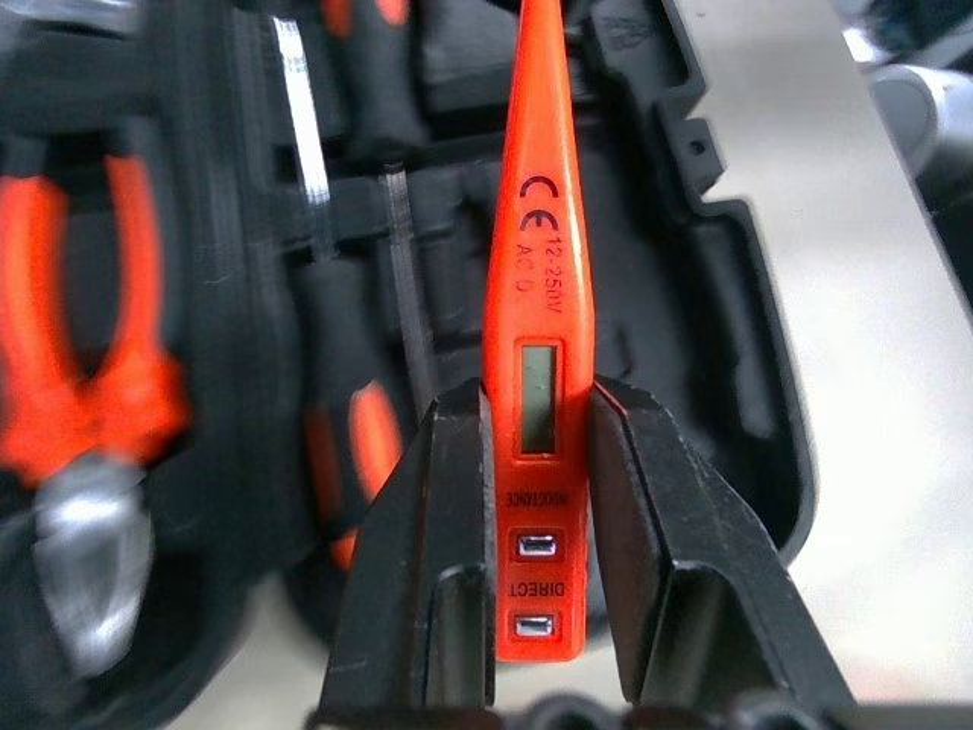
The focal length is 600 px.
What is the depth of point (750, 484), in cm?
16.0
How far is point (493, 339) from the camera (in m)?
0.09
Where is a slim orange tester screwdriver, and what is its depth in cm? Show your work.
Location: (535, 288)
Opposite edges: (484, 331), (595, 331)
Size in pixels = 595 − 484 = 111 px
True size ≈ 1.6 cm
Distance = focal length × true size ÷ size in pixels = 600 × 1.6 ÷ 111 = 8.6 cm
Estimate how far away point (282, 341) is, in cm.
15.2
